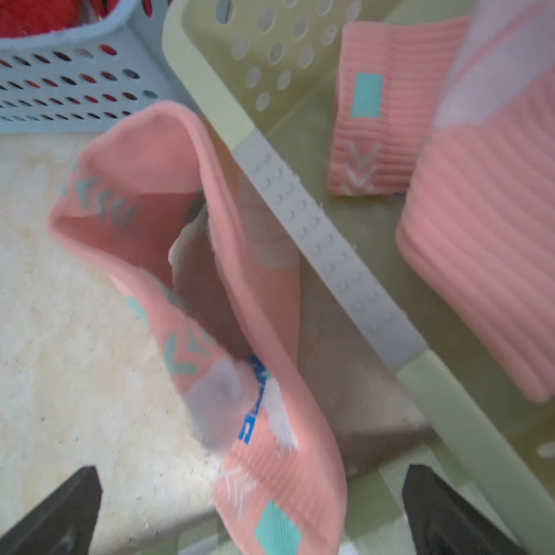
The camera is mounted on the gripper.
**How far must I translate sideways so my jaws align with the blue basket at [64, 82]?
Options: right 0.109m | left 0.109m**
left 0.109m

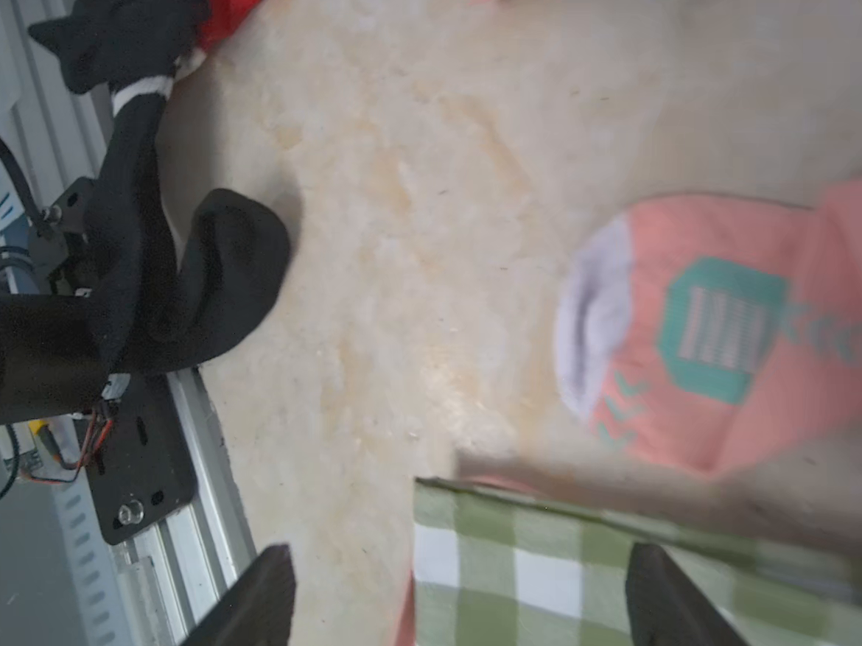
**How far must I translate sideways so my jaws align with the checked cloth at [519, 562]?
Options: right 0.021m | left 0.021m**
right 0.021m

